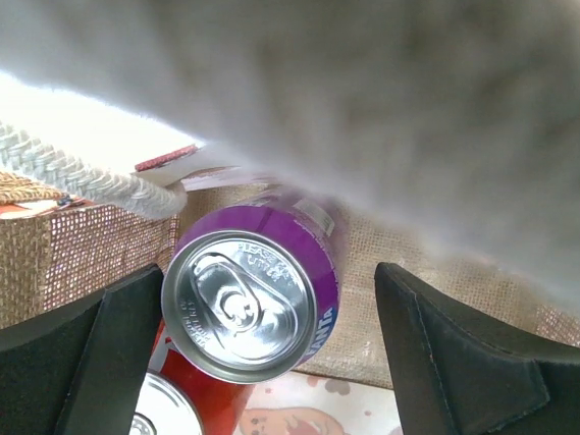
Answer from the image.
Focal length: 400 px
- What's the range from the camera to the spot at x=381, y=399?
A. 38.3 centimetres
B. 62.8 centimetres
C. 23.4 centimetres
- C
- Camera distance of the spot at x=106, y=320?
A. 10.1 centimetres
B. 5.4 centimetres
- A
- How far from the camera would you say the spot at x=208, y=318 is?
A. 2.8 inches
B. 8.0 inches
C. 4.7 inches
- C
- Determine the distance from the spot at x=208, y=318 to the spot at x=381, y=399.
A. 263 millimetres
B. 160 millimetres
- B
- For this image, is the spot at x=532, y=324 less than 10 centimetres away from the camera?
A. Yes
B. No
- B
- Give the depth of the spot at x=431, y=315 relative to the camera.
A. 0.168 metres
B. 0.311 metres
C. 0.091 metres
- C
